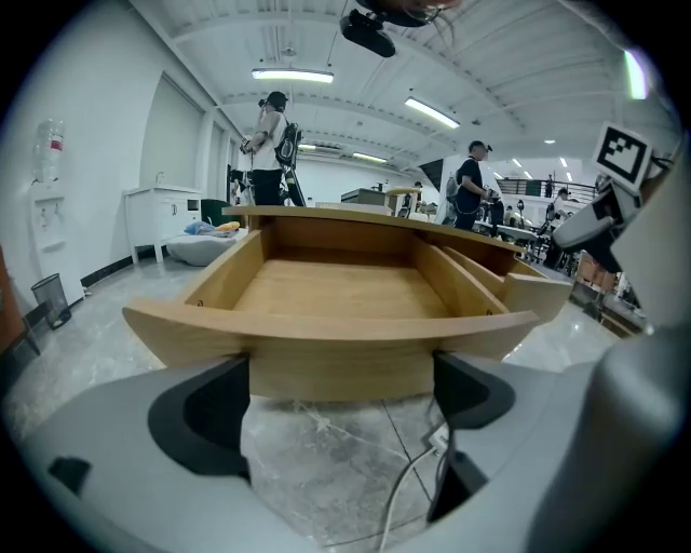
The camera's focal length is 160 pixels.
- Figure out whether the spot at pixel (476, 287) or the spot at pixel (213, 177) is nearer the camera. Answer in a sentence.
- Between the spot at pixel (213, 177) and the spot at pixel (476, 287), the one that comes first in depth is the spot at pixel (476, 287).
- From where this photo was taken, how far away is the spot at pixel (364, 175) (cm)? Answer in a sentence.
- The camera sees the spot at pixel (364, 175) at a depth of 548.2 cm.
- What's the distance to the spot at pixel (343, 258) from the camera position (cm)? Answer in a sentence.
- From the viewpoint of this photo, the spot at pixel (343, 258) is 34.7 cm away.
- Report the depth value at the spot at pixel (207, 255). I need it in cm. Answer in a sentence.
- The spot at pixel (207, 255) lies at roughly 116.8 cm from the camera.
